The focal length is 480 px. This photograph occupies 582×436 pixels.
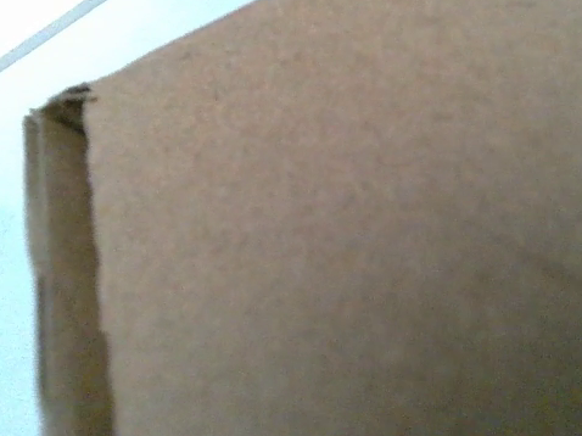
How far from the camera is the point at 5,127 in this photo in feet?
1.180

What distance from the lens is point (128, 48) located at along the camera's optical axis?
34.8 cm

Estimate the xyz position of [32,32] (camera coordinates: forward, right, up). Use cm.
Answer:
(41.8, -22.2, 16.0)

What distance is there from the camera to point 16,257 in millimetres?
285

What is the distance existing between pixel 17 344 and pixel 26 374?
19mm

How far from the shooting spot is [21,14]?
16.01 inches

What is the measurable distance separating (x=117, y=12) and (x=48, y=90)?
3.22 inches

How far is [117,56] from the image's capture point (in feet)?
1.143

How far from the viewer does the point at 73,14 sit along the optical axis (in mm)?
414

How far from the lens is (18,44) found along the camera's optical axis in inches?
16.53

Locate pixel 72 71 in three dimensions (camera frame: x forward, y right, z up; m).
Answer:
(0.363, -0.163, 0.110)

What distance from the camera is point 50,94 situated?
35.8cm

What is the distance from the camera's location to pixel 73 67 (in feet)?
1.194

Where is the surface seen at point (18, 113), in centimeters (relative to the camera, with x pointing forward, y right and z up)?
(36.2, -20.0, 7.7)
